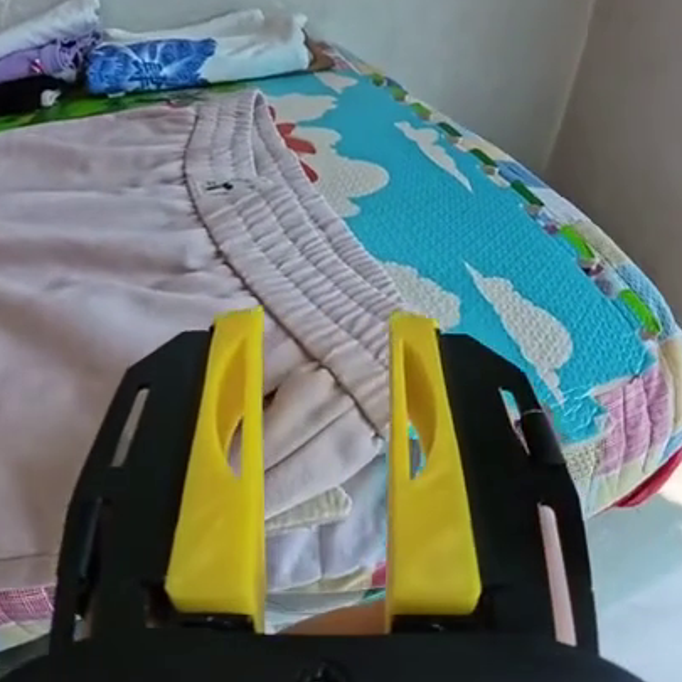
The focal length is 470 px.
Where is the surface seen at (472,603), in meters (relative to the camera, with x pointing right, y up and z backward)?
(0.019, -0.037, -0.061)

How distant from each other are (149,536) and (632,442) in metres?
0.46

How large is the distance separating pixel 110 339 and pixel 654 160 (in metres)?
1.82

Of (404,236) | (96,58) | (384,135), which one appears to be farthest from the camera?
(96,58)

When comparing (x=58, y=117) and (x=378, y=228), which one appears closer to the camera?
(x=378, y=228)

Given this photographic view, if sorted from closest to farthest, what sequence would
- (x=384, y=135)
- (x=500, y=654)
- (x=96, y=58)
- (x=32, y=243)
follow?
(x=500, y=654) < (x=32, y=243) < (x=384, y=135) < (x=96, y=58)

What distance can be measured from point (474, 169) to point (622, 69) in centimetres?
142.7

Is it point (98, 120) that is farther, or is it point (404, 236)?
point (98, 120)

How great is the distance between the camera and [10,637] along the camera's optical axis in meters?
0.27

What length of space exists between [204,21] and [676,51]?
1526 mm

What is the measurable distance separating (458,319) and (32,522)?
0.34 meters

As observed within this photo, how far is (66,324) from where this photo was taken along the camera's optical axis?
12.42 inches

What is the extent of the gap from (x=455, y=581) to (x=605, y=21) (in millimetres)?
2078

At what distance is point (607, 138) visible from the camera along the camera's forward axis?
62.74 inches

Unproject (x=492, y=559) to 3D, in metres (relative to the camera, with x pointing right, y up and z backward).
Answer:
(0.023, -0.033, -0.065)

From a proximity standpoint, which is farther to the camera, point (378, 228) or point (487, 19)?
point (487, 19)

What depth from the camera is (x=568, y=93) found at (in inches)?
66.57

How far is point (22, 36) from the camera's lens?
0.69 meters

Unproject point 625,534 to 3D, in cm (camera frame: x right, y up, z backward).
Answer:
(83.0, -56.6, -117.9)

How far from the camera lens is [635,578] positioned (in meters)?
1.09

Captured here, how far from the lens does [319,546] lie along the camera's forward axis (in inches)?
12.12

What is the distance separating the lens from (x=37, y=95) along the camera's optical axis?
29.66 inches

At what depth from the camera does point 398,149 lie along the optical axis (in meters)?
0.62
